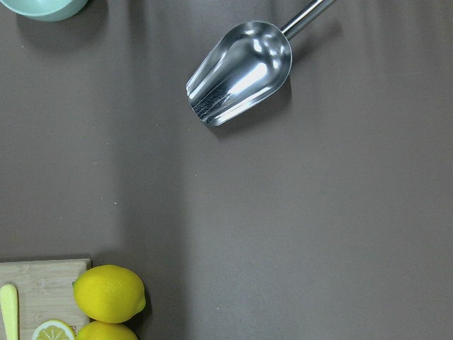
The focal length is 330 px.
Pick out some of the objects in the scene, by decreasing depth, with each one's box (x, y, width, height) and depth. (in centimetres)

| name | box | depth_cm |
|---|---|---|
| wooden cutting board | [0, 259, 91, 81] | 43.4 |
| yellow knife | [0, 284, 18, 56] | 43.1 |
| metal scoop | [186, 0, 149, 126] | 42.0 |
| yellow lemon | [73, 265, 73, 58] | 39.1 |

